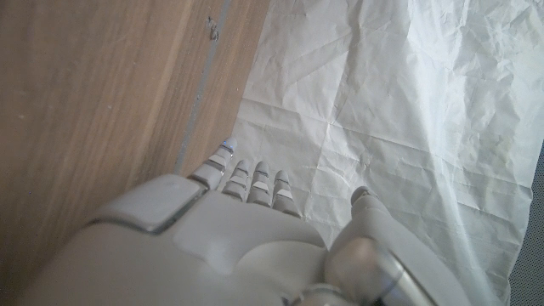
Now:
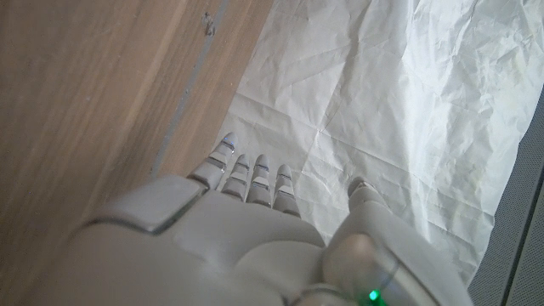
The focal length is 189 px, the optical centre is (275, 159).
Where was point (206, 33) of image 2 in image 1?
[211, 38]
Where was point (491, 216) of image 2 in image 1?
[528, 188]
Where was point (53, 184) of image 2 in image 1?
[85, 195]
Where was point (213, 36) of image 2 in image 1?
[217, 40]
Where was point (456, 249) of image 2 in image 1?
[493, 228]
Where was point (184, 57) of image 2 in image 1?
[192, 63]
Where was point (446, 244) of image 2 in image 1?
[481, 224]
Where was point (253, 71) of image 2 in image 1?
[257, 74]
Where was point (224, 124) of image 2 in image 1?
[235, 130]
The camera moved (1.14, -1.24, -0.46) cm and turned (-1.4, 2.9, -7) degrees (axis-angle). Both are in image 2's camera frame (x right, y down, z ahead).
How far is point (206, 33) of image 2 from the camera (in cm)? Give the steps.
In image 1: (211, 38)
Lens distortion: small, but non-square pixels can throw off triangulation
Estimated depth ≈ 24.2 cm
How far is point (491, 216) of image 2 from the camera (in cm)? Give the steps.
In image 1: (528, 188)
Lens distortion: small
With the camera's turn undone = (528, 188) rotated by (1.4, -2.9, 7) degrees = (497, 210)
Disparity in x = 497 - 491 = 6 px, too small to triangulate
Estimated depth ≈ 54.4 cm
